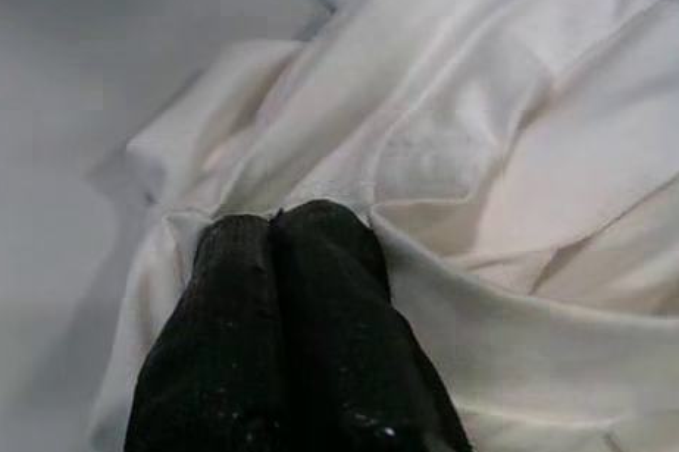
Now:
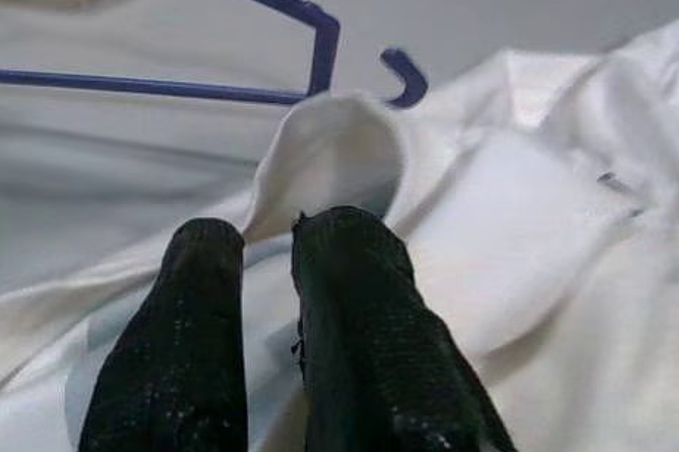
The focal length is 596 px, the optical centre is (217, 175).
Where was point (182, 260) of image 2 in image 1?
on the gripper
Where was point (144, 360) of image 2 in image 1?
on the gripper
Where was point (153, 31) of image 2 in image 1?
out of view
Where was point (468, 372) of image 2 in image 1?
on the gripper
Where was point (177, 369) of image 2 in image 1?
on the gripper
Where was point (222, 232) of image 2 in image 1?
on the gripper
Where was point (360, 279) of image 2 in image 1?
on the gripper
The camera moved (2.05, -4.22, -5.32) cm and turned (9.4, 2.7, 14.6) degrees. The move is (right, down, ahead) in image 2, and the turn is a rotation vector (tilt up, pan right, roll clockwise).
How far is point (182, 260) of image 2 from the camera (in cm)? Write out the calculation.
In image 1: it moves with the camera, so can't triangulate
Depth by eye ≈ 8.6 cm
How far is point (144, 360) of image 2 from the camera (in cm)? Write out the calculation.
In image 1: it moves with the camera, so can't triangulate
Depth by eye ≈ 6.5 cm
